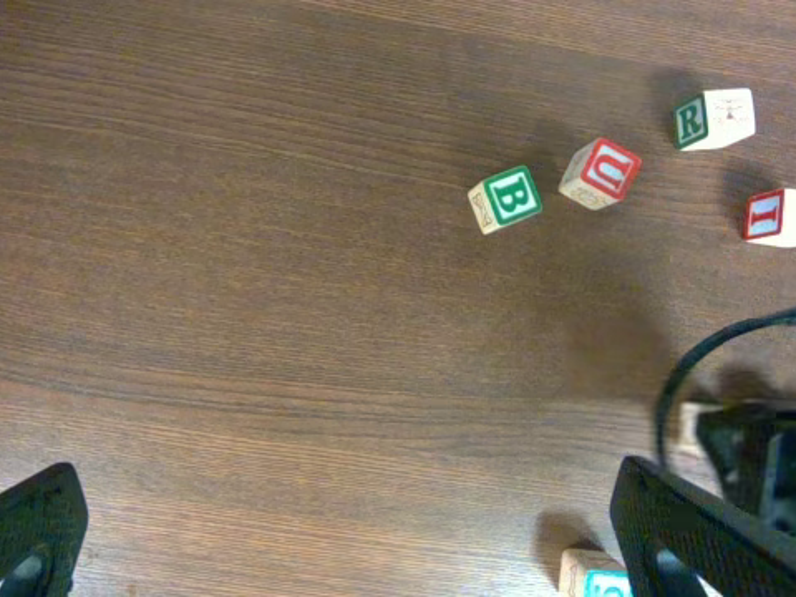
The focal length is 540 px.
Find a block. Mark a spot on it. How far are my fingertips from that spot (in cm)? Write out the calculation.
Where the fingertips would meet: at (347, 490), depth: about 9.5 cm
Block: at (713, 115), depth: about 32.9 cm
Ahead = object depth - fingertip depth = 32.9 - 9.5 = 23.4 cm
Right of the fingertips: about 22.4 cm
Down from the fingertips: about -14.8 cm
Distance = sqrt(ahead^2 + right^2 + down^2) = sqrt(23.4^2 + 22.4^2 + (-14.8)^2) = 35.6 cm
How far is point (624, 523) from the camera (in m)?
0.093
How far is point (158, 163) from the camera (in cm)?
33.8
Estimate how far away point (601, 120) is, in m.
0.357
